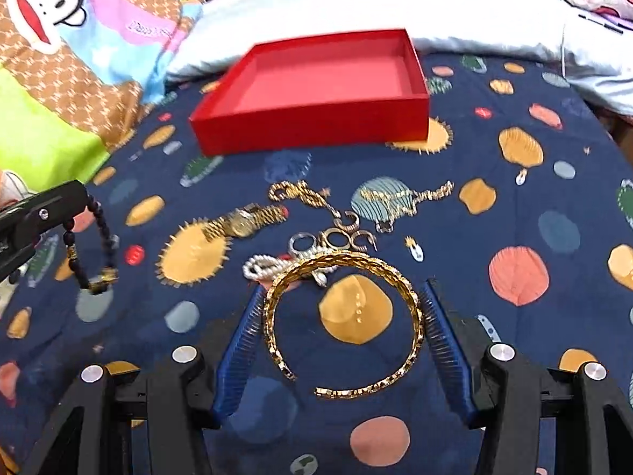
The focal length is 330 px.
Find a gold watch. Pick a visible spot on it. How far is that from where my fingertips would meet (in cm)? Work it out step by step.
Where the fingertips would meet: pixel (346, 298), depth ≈ 12.9 cm
Gold watch: pixel (244, 221), depth ≈ 26.1 cm
Forward = object depth - fingertip depth = 26.1 - 12.9 = 13.2 cm
Right of the fingertips ≈ -8.1 cm
Down from the fingertips ≈ -2.4 cm
Total distance = sqrt(forward^2 + right^2 + down^2) = sqrt(13.2^2 + (-8.1)^2 + (-2.4)^2) = 15.7 cm
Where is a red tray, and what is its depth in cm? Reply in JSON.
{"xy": [358, 86], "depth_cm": 41.4}
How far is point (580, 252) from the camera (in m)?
0.207
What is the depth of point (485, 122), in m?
0.331
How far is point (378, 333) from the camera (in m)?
0.192
